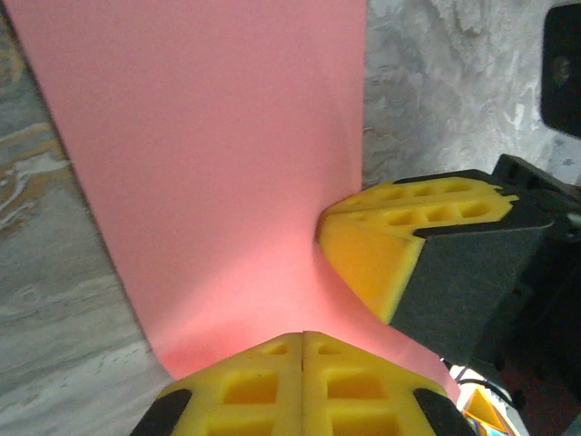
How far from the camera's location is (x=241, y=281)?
0.116 metres

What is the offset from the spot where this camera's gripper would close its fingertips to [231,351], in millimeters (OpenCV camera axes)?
(-23, 12, 32)

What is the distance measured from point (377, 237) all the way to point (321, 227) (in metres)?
0.026

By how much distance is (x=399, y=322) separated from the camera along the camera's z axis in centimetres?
12.2

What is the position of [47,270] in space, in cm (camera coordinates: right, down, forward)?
(-5.1, 1.1, 7.3)

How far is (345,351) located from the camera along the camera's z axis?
0.078 meters

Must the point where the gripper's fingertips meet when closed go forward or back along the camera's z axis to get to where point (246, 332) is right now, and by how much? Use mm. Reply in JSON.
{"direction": "forward", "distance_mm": 35}

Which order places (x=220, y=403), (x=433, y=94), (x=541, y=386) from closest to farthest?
(x=220, y=403) < (x=541, y=386) < (x=433, y=94)

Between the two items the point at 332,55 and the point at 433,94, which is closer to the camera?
the point at 332,55

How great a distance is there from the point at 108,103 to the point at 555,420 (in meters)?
0.147

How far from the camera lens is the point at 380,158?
0.510 feet

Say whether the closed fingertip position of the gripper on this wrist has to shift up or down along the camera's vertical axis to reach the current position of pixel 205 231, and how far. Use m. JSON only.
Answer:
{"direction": "up", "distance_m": 0.032}

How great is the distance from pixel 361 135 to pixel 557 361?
10.0cm

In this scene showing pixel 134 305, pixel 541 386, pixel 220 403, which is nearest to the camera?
pixel 220 403

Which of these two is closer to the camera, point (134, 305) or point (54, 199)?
point (54, 199)

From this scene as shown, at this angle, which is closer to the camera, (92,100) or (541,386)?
(92,100)

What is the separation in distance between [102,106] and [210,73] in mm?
26

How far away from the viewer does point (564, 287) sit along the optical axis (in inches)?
4.43

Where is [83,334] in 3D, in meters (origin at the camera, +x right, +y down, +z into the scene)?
(-0.050, 0.027, 0.083)

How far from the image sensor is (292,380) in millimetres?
67

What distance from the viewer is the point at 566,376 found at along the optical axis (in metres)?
0.106

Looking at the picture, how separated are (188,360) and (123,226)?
2.05 inches

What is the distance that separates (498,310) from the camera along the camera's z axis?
11.8 cm

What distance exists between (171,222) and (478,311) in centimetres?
10.0

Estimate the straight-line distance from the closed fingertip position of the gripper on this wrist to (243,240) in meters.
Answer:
0.038

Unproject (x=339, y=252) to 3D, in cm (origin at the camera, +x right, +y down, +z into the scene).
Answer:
(1.6, 1.2, 12.9)

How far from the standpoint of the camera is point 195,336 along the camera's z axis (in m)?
0.110
